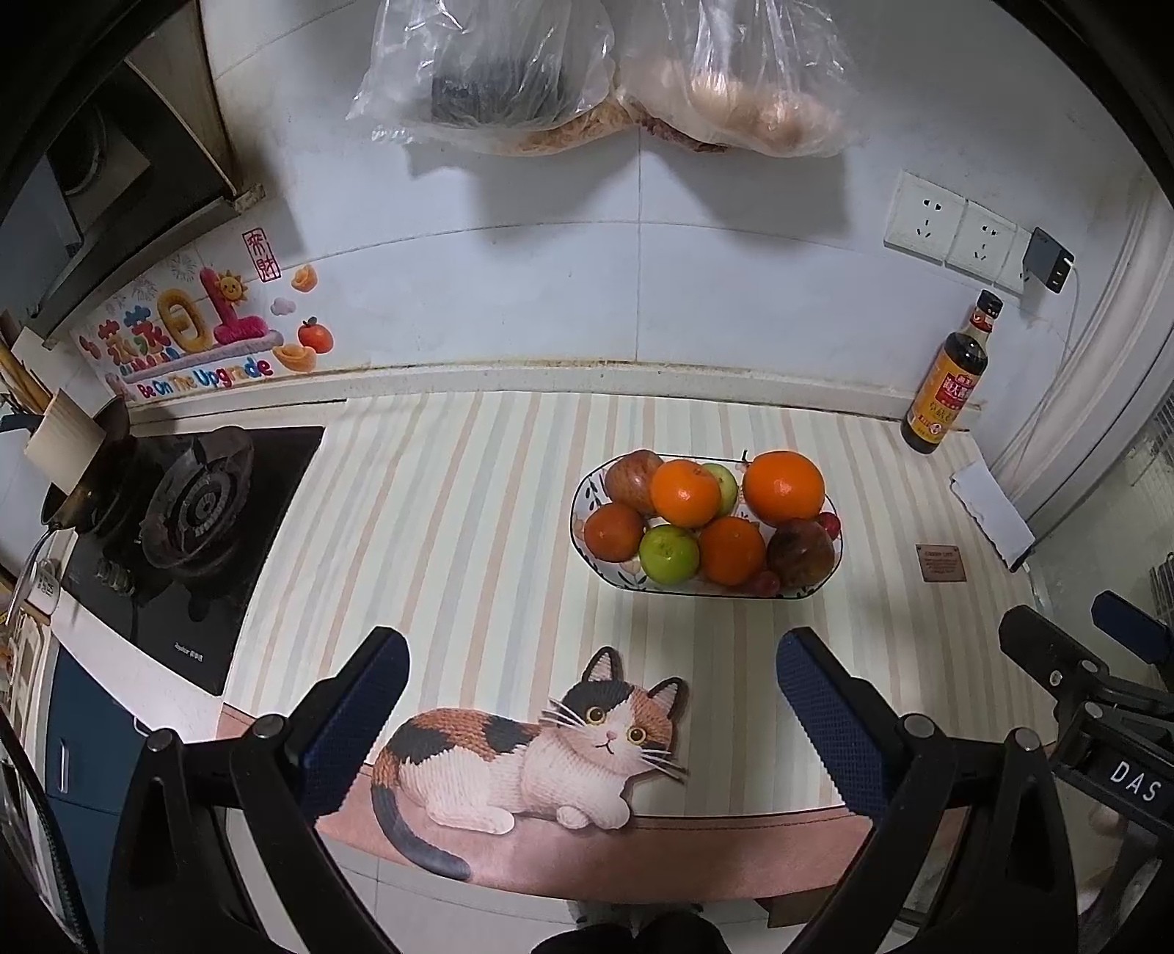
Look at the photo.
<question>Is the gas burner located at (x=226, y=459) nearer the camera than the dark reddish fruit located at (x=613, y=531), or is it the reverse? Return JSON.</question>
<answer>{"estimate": "dark reddish fruit"}</answer>
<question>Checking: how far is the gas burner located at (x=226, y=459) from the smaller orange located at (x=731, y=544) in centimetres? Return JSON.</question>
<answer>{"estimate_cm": 67.9}</answer>
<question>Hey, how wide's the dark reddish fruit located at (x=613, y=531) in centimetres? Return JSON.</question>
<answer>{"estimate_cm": 5.1}</answer>
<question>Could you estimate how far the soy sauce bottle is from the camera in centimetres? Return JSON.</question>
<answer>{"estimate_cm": 38.0}</answer>
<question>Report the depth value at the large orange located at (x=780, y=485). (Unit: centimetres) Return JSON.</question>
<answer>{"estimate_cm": 39.3}</answer>
